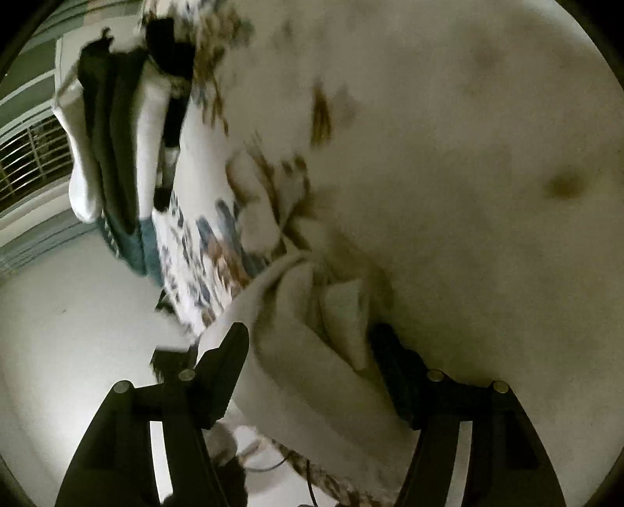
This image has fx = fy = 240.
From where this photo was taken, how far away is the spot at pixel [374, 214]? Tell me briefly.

The spot at pixel [374, 214] sits 9.6 centimeters from the camera.

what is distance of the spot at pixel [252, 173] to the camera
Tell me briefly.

The depth of the spot at pixel [252, 173] is 15.2 centimeters.

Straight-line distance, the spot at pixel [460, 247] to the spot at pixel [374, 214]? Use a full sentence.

The estimated distance from the spot at pixel [374, 214] to the spot at pixel [460, 247] is 3.8 centimeters.

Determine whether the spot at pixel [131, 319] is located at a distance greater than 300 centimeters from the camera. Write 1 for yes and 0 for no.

0

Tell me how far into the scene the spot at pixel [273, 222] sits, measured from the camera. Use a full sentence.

The z-distance from the camera to the spot at pixel [273, 222] is 15.2 centimeters.

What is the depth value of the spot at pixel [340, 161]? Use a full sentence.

The picture puts the spot at pixel [340, 161] at a depth of 9.9 centimeters.

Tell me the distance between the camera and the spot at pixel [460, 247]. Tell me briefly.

The depth of the spot at pixel [460, 247] is 7.3 centimeters.

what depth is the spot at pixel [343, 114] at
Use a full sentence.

The camera sees the spot at pixel [343, 114] at a depth of 8.7 centimeters.

